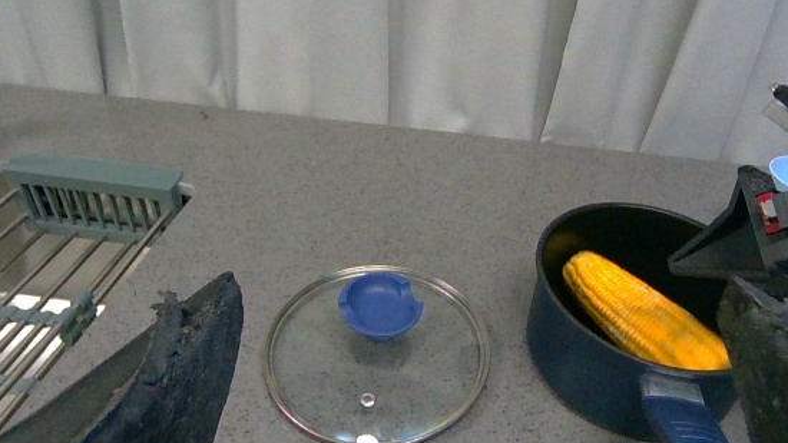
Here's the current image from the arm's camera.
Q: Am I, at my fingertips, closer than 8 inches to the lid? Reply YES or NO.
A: NO
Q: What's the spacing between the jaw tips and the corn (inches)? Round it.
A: ~13 inches
